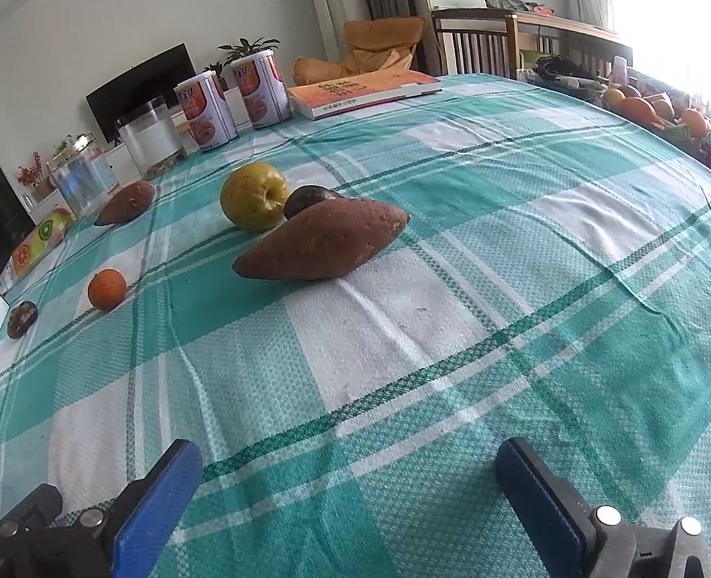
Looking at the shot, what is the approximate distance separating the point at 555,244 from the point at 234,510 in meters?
0.208

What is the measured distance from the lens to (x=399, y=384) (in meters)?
0.132

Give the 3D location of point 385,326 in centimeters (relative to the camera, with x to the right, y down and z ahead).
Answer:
(1.3, 1.7, 15.6)

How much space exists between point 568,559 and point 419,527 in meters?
0.053

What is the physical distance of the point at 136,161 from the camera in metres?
0.445

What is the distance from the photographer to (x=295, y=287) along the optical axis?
188 mm

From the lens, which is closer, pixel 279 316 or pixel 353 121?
pixel 279 316

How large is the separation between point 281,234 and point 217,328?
0.061 m

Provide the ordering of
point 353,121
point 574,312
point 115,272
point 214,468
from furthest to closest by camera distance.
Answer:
point 353,121 → point 115,272 → point 574,312 → point 214,468

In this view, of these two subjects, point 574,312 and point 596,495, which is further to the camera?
point 574,312

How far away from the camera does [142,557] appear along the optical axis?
0.053 metres

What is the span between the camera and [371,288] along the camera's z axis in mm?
176

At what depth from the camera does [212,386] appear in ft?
0.485

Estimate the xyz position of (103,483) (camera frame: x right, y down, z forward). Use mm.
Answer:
(-122, 88, 115)

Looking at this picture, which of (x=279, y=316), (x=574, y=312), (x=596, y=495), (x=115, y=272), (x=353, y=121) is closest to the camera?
(x=596, y=495)

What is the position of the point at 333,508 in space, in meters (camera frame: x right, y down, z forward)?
(-0.007, 0.073, 0.100)

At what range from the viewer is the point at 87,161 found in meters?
0.383

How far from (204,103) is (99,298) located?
1.116ft

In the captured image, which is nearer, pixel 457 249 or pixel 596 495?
pixel 596 495

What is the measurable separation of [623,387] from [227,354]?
0.598ft

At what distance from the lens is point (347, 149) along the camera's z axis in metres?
0.326

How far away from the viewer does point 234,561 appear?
0.088 metres

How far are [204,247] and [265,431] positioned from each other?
0.545ft
